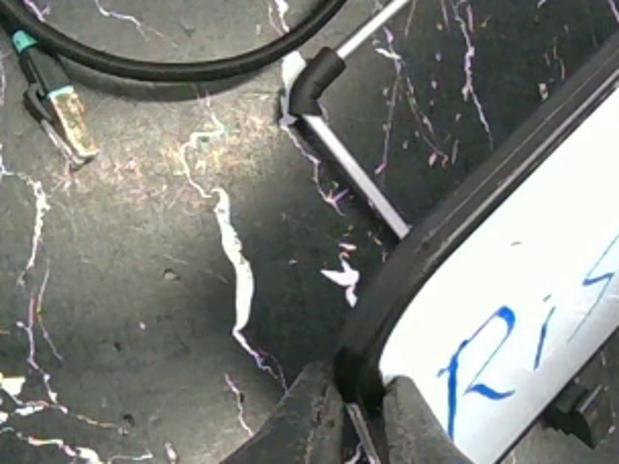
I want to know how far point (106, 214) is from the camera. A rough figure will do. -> approx. 295 mm
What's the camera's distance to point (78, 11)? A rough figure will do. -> approx. 294 mm
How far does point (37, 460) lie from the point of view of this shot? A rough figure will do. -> approx. 285 mm
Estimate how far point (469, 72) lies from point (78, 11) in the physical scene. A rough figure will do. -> approx. 141 mm
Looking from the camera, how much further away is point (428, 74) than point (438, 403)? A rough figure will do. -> approx. 154 mm
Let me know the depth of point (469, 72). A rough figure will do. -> approx. 333 mm
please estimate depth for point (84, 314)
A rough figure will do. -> approx. 291 mm
